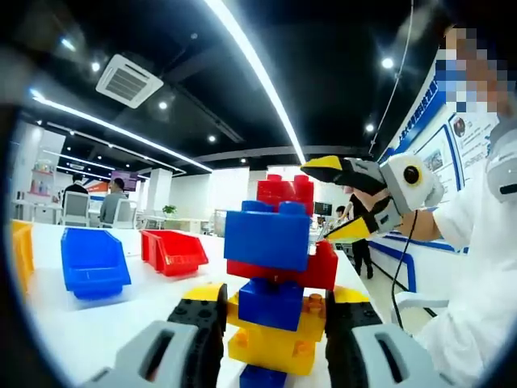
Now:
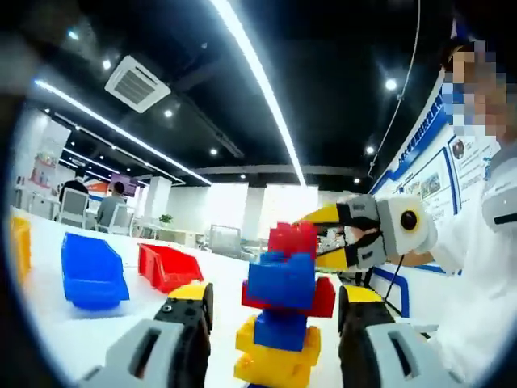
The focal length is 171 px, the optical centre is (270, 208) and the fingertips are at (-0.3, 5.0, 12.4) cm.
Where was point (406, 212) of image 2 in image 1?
[408, 167]
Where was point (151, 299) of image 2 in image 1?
[154, 283]
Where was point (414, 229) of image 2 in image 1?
[418, 182]
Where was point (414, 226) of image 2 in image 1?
[417, 180]
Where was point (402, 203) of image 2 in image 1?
[403, 160]
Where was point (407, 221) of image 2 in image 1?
[410, 175]
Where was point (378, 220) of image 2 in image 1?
[383, 182]
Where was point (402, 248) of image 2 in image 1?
[411, 201]
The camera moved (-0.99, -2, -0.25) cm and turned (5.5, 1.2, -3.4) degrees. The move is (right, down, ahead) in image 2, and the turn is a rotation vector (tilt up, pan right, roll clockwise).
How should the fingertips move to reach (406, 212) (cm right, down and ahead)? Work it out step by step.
Same point in image 1: (408, 167)
Lens distortion: too large to triangulate
Depth ≈ 14.8 cm
Right of the camera ≈ 15.5 cm
Down from the camera ≈ 0.4 cm
From the fingertips = (right, down, depth) − fingertips = (15.5, 0.4, 14.8) − (-0.3, 5.0, 12.4) = (15.8, -4.6, 2.4) cm
Is that point where the fingertips would close? no
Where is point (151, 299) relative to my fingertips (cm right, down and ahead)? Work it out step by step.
Same point in image 1: (154, 283)
Lens distortion: too large to triangulate
Depth ≈ 22.2 cm
Right of the camera ≈ -21.6 cm
Down from the camera ≈ 16.6 cm
From the fingertips = (right, down, depth) − fingertips = (-21.6, 16.6, 22.2) − (-0.3, 5.0, 12.4) = (-21.3, 11.6, 9.8) cm
Is that point where the fingertips would close? no
